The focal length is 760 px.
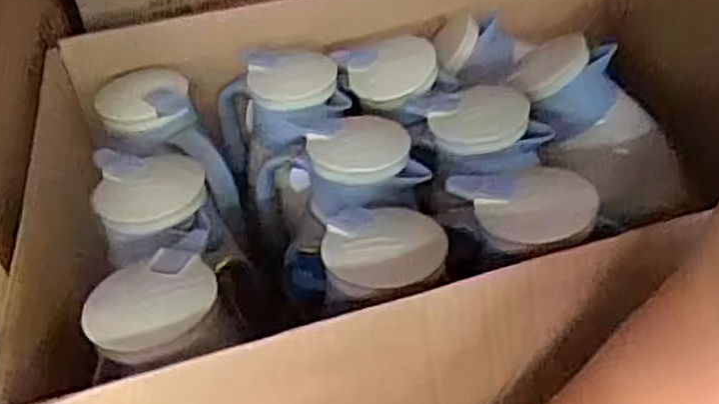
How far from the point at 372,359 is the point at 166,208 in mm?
246

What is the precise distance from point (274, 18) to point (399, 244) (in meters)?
0.39

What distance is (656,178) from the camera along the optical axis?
754 mm

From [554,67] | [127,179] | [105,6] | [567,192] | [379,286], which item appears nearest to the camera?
[379,286]

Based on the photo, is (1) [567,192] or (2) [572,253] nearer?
(2) [572,253]

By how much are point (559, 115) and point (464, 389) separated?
0.30 meters

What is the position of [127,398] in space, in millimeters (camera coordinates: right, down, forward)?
(-128, 108, 425)

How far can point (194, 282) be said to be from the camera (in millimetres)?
512

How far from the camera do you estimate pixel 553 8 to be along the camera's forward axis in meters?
1.08

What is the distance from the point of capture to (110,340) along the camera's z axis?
1.579ft

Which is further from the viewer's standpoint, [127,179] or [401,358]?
[127,179]

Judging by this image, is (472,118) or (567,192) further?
(472,118)

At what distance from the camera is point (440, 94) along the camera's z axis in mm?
715

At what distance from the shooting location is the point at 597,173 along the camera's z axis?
27.61 inches

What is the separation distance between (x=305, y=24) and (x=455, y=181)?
1.098ft

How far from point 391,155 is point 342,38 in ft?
0.94

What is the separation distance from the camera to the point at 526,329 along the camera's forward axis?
469mm

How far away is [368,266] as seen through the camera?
0.51 meters

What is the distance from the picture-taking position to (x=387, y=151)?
0.64 metres

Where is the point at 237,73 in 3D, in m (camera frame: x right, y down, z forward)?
(-0.133, -0.140, 0.827)

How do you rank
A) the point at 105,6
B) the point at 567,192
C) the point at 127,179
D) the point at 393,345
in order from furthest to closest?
the point at 105,6, the point at 127,179, the point at 567,192, the point at 393,345

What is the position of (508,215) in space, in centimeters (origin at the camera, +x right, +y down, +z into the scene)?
(10.8, 1.0, 54.3)

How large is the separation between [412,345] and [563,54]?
396 millimetres
